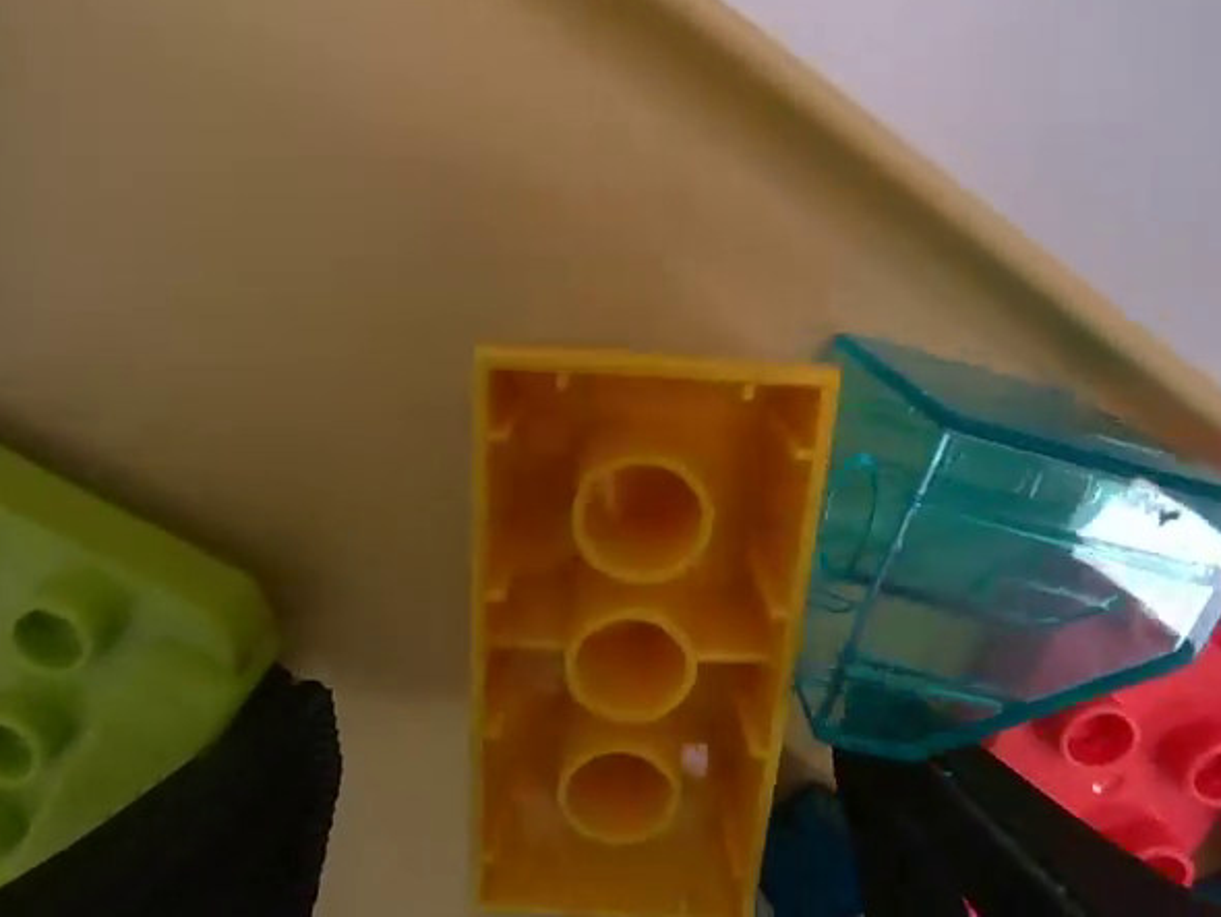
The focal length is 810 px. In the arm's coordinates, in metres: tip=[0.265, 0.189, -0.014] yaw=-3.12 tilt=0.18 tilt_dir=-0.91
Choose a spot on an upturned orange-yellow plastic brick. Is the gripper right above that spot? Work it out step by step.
Upturned orange-yellow plastic brick: pixel (632, 561)
Where the gripper would land: (584, 721)
Offset right in the image ~ 0.006 m
Offset up in the image ~ 0.028 m
Image right, in the arm's axes = (cos(yaw), sin(yaw)) = (cos(-3.12), sin(-3.12)) = (-1.000, -0.022)
Image up, in the arm's axes = (-sin(yaw), cos(yaw)) = (0.022, -1.000)
Move = offset right * image right + offset up * image up = 0.006 * (-1.000, -0.022) + 0.028 * (0.022, -1.000) = (-0.005, -0.028) m
New position = tip + move = (0.265, 0.189) + (-0.005, -0.028) = (0.260, 0.161) m
Distance to move = sqrt((-0.005)**2 + (-0.028)**2) = 0.028 m
Lined up (within 0.02 m)? 0.028 >= 0.02, so no
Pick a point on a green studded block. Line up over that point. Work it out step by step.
Green studded block: pixel (129, 566)
Where the gripper would land: (584, 721)
Offset right in the image ~ -0.048 m
Offset up in the image ~ 0.023 m
Image right, in the arm's axes = (cos(yaw), sin(yaw)) = (cos(-3.12), sin(-3.12)) = (-1.000, -0.022)
Image up, in the arm's axes = (-sin(yaw), cos(yaw)) = (0.022, -1.000)
Move = offset right * image right + offset up * image up = -0.048 * (-1.000, -0.022) + 0.023 * (0.022, -1.000) = (0.049, -0.022) m
New position = tip + move = (0.265, 0.189) + (0.049, -0.022) = (0.314, 0.167) m
Distance to move = sqrt(0.049**2 + (-0.022)**2) = 0.054 m
Lined up before the move (within 0.02 m)? 0.054 >= 0.02, so no
